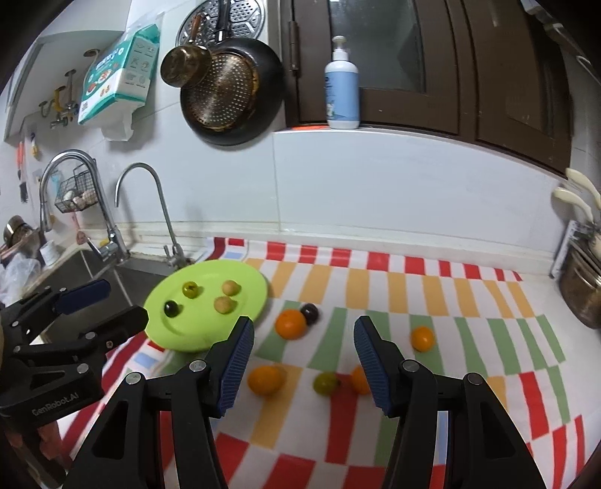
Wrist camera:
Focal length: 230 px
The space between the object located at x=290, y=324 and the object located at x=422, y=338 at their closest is 5.5 inches.
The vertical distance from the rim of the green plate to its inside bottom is 0.6 inches.
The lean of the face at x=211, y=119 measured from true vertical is 7°.
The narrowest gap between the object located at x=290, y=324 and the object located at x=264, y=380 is 1.7 inches.
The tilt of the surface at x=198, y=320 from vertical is 89°.
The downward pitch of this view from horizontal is 28°.
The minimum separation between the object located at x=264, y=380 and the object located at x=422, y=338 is 6.5 inches.
